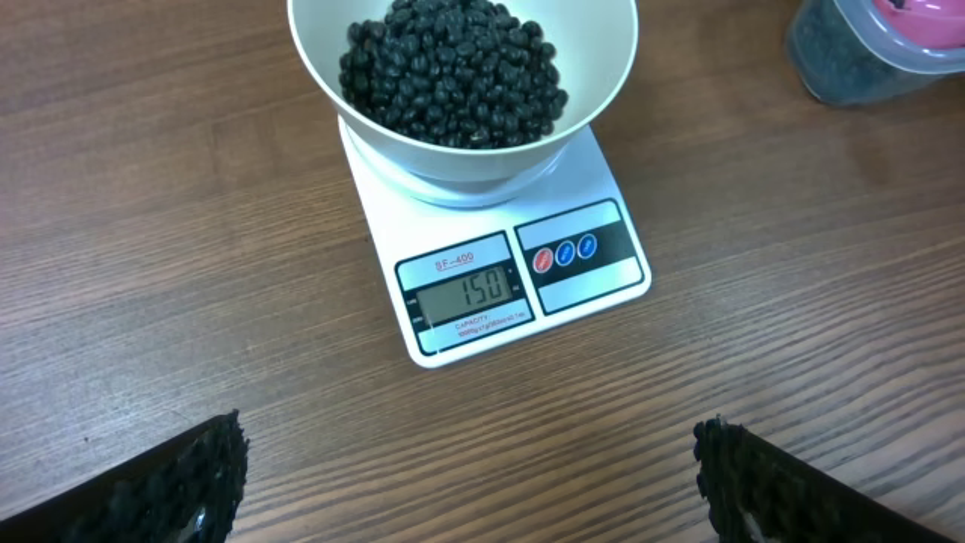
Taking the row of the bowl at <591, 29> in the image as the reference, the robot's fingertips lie below it.
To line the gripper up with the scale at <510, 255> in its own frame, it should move 16 millimeters to the right and 45 millimeters down.
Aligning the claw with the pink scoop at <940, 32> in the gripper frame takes 285 millimeters to the right and 73 millimeters up.
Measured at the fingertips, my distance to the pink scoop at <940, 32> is 398 millimeters.
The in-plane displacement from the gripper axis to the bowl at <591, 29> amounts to 61 millimeters to the right and 75 millimeters up.
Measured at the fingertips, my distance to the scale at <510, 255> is 196 millimeters.
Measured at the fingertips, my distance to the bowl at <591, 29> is 256 millimeters.
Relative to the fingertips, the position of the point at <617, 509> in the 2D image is lower.
